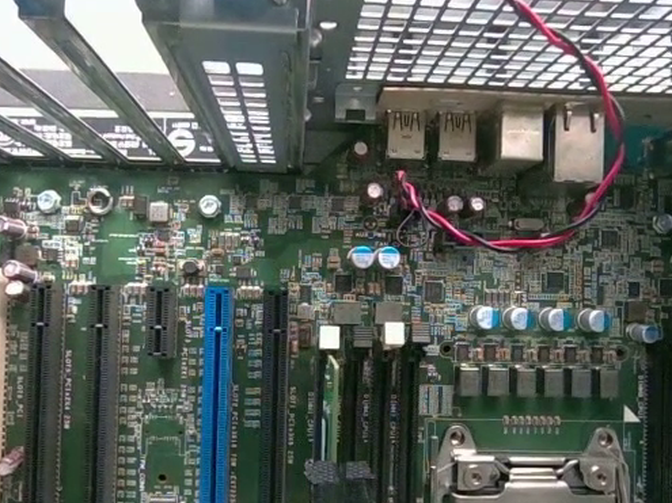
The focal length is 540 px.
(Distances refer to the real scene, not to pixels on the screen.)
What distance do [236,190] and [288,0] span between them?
0.368 ft

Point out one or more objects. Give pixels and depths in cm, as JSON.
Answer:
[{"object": "processor socket", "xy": [530, 484], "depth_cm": 18.9}]

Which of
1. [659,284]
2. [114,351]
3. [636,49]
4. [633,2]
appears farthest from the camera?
[659,284]

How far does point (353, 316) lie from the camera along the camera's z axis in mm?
192

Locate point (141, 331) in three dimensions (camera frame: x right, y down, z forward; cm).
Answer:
(-7.1, 2.9, 19.0)

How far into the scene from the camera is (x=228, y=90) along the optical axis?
4.63 inches

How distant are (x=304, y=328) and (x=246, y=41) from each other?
0.119 m

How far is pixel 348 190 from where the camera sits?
20.0 centimetres

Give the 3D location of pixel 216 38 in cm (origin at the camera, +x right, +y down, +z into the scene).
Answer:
(-2.1, -3.7, 9.4)

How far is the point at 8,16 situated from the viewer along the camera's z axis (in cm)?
9.3

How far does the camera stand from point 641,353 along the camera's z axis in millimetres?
204

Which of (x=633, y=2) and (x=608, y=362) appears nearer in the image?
(x=633, y=2)

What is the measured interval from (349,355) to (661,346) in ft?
0.382

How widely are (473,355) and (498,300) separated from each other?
23 mm

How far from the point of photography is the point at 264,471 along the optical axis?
18.6 centimetres

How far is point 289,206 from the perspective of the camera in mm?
198

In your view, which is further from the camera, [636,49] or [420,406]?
[420,406]

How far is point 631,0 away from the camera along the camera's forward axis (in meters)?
0.118
